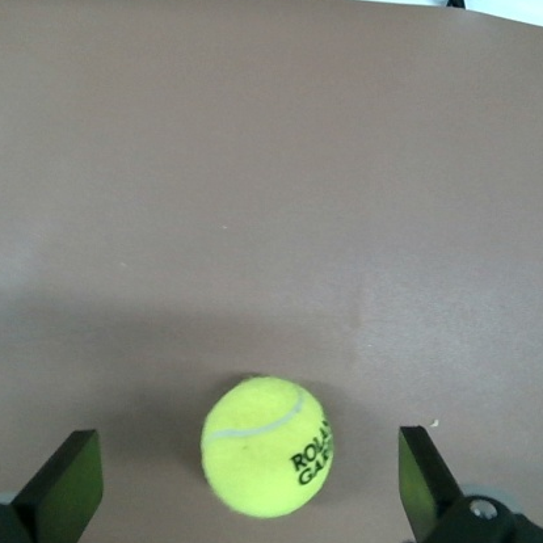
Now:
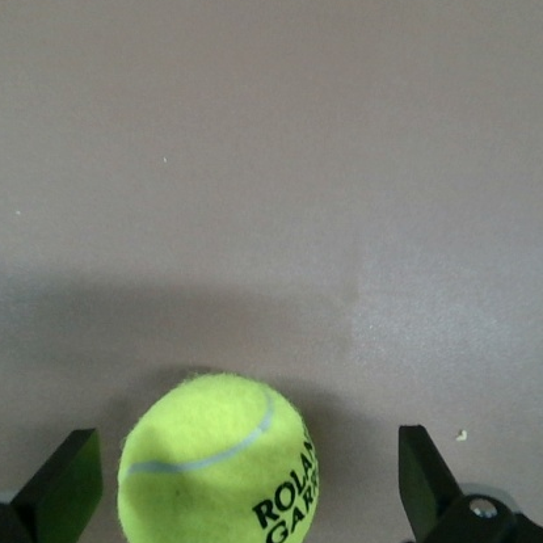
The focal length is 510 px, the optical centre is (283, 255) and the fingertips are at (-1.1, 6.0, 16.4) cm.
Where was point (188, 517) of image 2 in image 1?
[250, 463]
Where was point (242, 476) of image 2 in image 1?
[284, 438]
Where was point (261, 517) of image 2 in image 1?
[295, 464]
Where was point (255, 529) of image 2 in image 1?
[291, 471]
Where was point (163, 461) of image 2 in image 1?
[233, 428]
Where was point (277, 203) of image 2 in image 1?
[303, 257]
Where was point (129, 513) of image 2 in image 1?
[211, 462]
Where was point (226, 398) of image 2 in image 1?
[272, 391]
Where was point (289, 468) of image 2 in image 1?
[312, 435]
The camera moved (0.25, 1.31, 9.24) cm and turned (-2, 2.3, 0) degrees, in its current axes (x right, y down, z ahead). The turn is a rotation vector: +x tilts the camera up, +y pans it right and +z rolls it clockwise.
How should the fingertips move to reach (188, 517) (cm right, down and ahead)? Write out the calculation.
In image 1: (250, 463)
Lens distortion: small
Corrected for the turn = (250, 463) rotated by (2, -2.3, 0) degrees = (230, 443)
Parallax in y = 443 - 517 = -74 px
Pixels from centre = 443 - 255 = 188 px
Depth = (focal length * move down - pixels from centre * move ahead) / parallax = (510 * 1.31 - 188 * 9.24) / (-74) = (668.1 - 1737.12) / (-74) = -1069.02 / (-74) = 14.4 cm
Right of the camera = (x - centre x) * depth / focal length = (188 - 283) * 14.4 / 510 = -2.7 cm
Down from the camera = (y - centre y) * depth / focal length = (517 - 255) * 14.4 / 510 = 7.4 cm
From the fingertips = (right, down, depth) - fingertips = (-2.7, 7.4, 14.4) - (-1.1, 6.0, 16.4) = (-1.6, 1.4, -2.0) cm
If I closed now, would that point be between the fingertips? maybe
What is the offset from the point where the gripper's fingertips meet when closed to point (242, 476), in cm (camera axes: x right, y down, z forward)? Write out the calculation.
In image 1: (284, 438)
Lens distortion: small
Corrected for the turn = (284, 438) rotated by (2, -2.3, 0) degrees = (264, 418)
Parallax in y = 418 - 476 = -58 px
Pixels from centre = 418 - 255 = 163 px
Depth = (focal length * move down - pixels from centre * move ahead) / parallax = (510 * 1.31 - 163 * 9.24) / (-58) = (668.1 - 1506.12) / (-58) = -838.02 / (-58) = 14.4 cm
Right of the camera = (x - centre x) * depth / focal length = (242 - 283) * 14.4 / 510 = -1.2 cm
Down from the camera = (y - centre y) * depth / focal length = (476 - 255) * 14.4 / 510 = 6.2 cm
From the fingertips = (right, down, depth) - fingertips = (-1.2, 6.2, 14.4) - (-1.1, 6.0, 16.4) = (-0.1, 0.2, -2.0) cm
If I closed now, would that point be between the fingertips? yes
